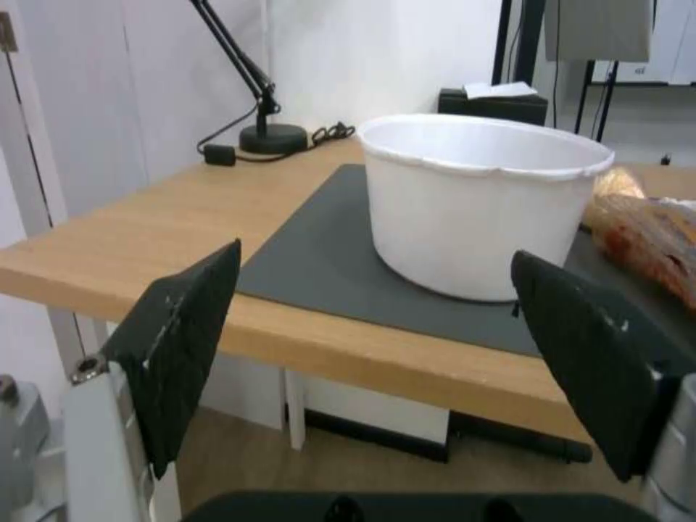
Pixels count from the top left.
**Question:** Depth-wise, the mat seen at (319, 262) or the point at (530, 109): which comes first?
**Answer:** the mat seen at (319, 262)

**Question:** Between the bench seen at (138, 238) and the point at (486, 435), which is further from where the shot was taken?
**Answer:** the point at (486, 435)

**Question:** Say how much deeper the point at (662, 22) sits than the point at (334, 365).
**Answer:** 192.4 centimeters

